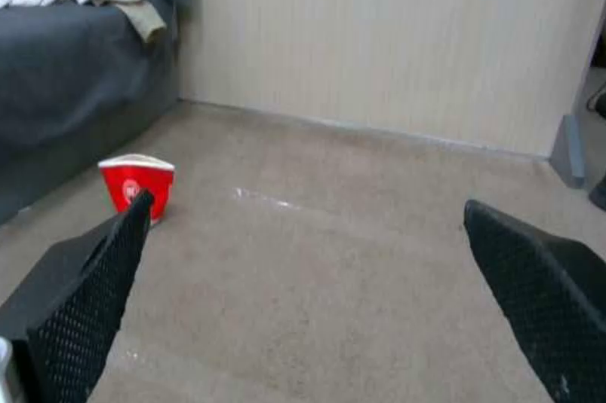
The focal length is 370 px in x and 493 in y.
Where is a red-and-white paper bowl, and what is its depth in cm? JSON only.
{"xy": [130, 173], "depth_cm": 72.6}
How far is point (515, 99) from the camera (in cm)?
101.1
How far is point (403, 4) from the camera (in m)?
1.01
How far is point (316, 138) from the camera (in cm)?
109.6
